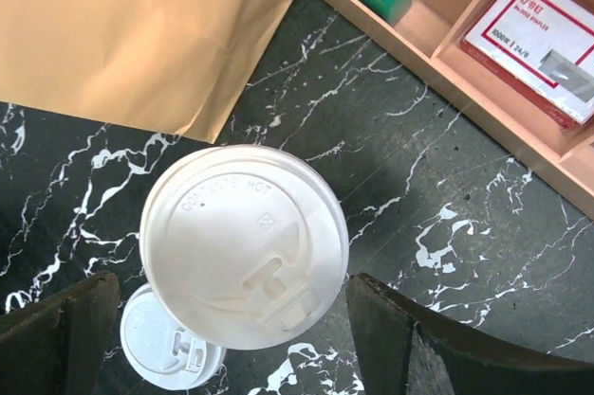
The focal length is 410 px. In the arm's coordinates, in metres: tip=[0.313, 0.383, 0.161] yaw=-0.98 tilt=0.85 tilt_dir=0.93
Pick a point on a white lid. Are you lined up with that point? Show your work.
White lid: pixel (243, 232)
Where the gripper would land if lowered straight down: (253, 268)
Gap right in the image: about -0.003 m
Gap up in the image: about 0.015 m
Image right, in the arm's axes = (cos(yaw), sin(yaw)) = (cos(-0.98), sin(-0.98)) = (0.557, -0.830)
Image up, in the arm's axes = (-sin(yaw), cos(yaw)) = (0.830, 0.557)
Move = gap right * image right + gap up * image up = -0.003 * (0.557, -0.830) + 0.015 * (0.830, 0.557) = (0.011, 0.011) m
Goal = tip + move = (0.313, 0.383) + (0.011, 0.011) = (0.324, 0.394) m
Length of the move = sqrt(0.011^2 + 0.011^2) = 0.016 m
Lined up (within 0.02 m)? 0.016 < 0.02, so yes
